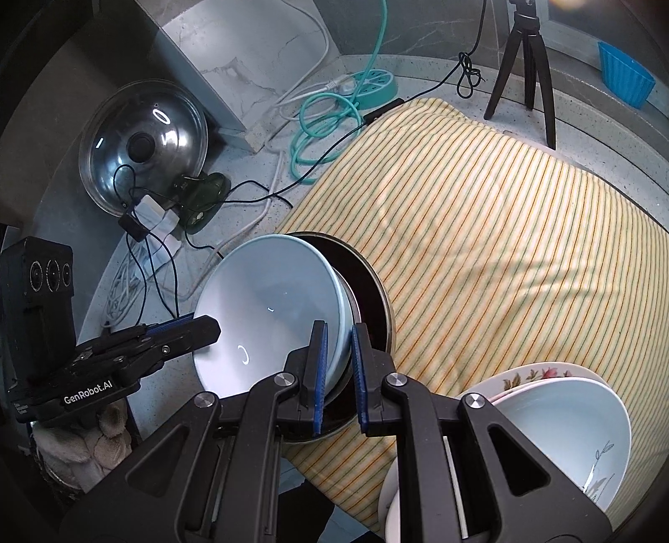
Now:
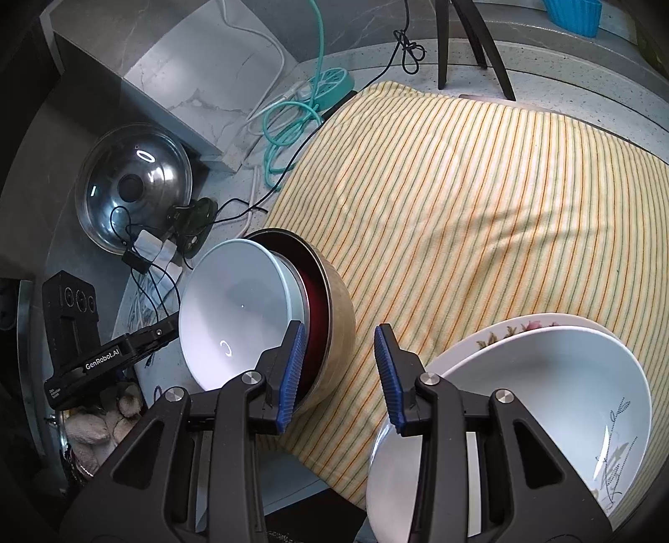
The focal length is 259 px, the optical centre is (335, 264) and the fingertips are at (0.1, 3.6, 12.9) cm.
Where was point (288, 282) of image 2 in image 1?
[343, 296]
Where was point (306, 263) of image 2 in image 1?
[356, 277]
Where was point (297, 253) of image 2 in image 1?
[348, 265]
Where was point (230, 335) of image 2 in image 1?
[250, 340]
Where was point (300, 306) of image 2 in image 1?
[350, 319]
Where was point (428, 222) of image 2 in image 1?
[469, 256]
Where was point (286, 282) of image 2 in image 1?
[341, 295]
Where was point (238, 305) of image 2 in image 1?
[266, 308]
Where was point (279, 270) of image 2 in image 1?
[336, 282]
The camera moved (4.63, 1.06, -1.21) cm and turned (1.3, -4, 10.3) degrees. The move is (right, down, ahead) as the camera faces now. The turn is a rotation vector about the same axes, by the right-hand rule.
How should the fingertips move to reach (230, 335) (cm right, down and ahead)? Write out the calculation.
Same point in image 1: (250, 340)
Lens distortion: too large to triangulate
Estimated depth ≈ 18.1 cm
Right of the camera ≈ -8.0 cm
Down from the camera ≈ 5.4 cm
From the fingertips = (right, down, depth) - fingertips = (-8.0, 5.4, 18.1) - (0.1, 3.6, 12.9) = (-8.1, 1.8, 5.2) cm
Between the fingers? no
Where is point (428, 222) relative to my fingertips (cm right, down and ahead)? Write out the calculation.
Same point in image 1: (469, 256)
Lens distortion: too large to triangulate
Estimated depth ≈ 20.0 cm
Right of the camera ≈ 7.6 cm
Down from the camera ≈ -3.5 cm
From the fingertips = (right, down, depth) - fingertips = (7.6, -3.5, 20.0) - (0.1, 3.6, 12.9) = (7.5, -7.1, 7.1) cm
Between the fingers? no
